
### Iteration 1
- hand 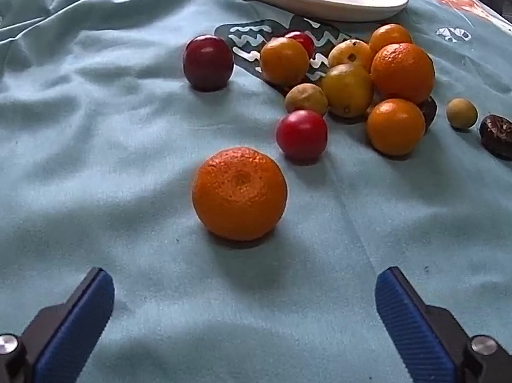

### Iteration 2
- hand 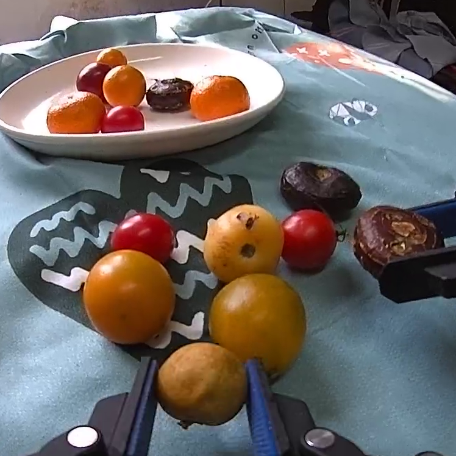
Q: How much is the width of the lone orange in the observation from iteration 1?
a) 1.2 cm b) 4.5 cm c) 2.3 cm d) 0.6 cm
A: b
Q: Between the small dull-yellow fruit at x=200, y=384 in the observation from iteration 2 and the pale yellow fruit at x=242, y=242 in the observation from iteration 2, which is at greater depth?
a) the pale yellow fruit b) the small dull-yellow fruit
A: a
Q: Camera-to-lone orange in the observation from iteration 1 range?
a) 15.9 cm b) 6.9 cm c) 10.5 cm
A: a
